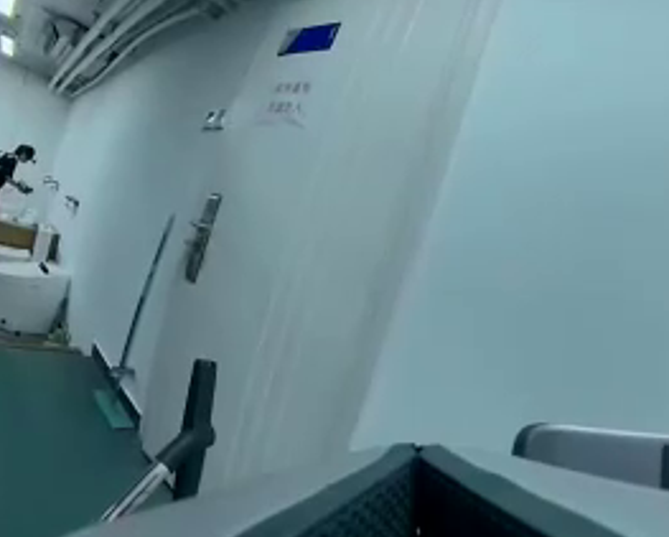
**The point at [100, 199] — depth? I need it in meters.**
2.74

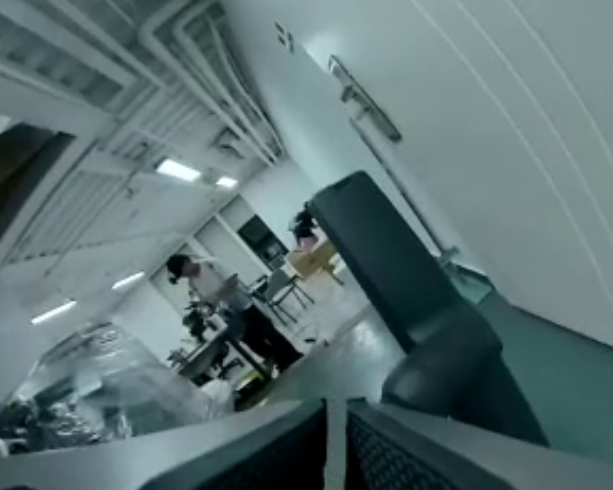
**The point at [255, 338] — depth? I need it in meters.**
2.78

